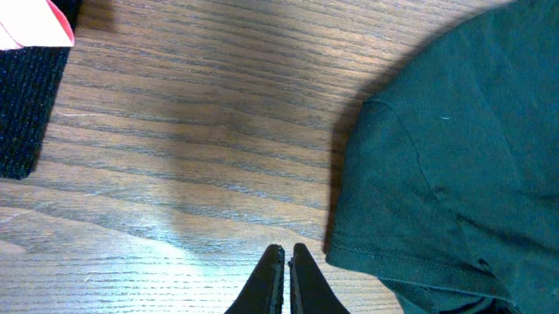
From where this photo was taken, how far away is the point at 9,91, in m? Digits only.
0.131

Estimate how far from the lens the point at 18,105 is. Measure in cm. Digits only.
13.3

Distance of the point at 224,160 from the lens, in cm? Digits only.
15.8

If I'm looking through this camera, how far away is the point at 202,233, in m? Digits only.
0.154

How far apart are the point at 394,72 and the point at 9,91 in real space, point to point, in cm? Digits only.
20.9

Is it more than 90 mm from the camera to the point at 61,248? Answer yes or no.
yes

